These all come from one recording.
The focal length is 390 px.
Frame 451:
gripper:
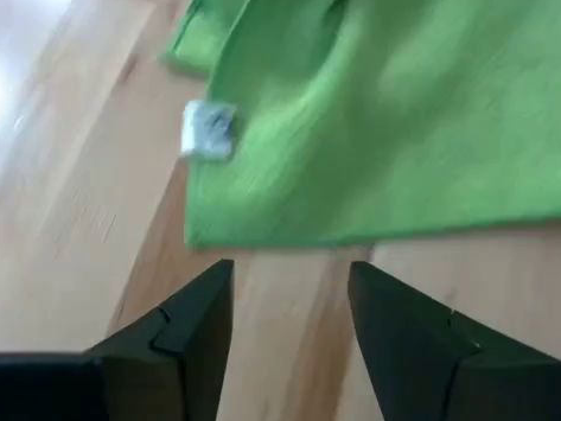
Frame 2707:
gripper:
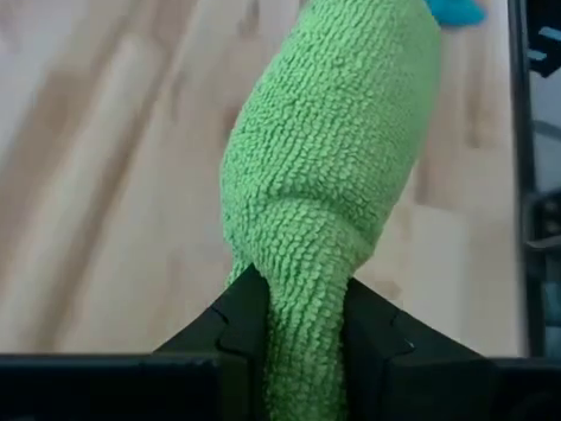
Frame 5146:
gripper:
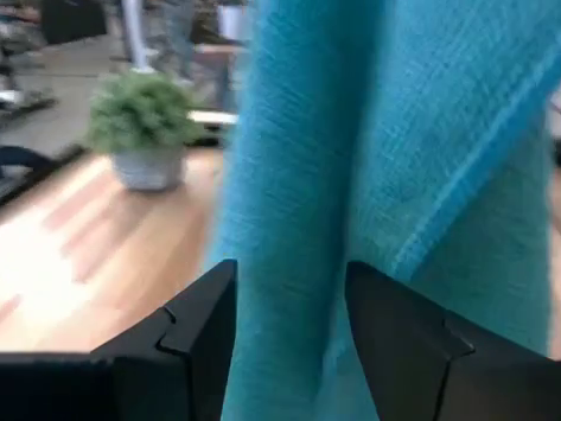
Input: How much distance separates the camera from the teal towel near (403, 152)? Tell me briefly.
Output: 9.8 centimeters, roughly.
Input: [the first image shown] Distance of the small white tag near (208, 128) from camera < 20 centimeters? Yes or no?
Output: Yes
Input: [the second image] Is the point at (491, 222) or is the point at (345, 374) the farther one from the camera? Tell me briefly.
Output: The point at (491, 222) is farther.
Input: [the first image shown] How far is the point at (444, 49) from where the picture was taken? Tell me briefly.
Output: 16.8 centimeters or so.
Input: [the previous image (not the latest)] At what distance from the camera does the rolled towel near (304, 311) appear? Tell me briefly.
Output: It's roughly 8.2 centimeters from the lens.
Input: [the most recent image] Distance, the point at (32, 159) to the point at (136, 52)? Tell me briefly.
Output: roughly 449.8 centimeters
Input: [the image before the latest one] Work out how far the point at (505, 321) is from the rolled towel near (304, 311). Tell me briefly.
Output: ~27.3 centimeters
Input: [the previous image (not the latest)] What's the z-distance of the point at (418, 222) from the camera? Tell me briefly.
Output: Roughly 30.5 centimeters from the viewpoint.
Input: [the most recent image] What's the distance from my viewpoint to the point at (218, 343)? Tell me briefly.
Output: Close to 7.7 centimeters.
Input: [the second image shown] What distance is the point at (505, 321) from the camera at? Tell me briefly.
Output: 29.2 centimeters.
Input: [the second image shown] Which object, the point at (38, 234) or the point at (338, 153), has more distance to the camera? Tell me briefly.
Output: Probably the point at (38, 234).
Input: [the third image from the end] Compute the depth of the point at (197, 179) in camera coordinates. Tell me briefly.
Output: It's about 15.3 centimeters away.
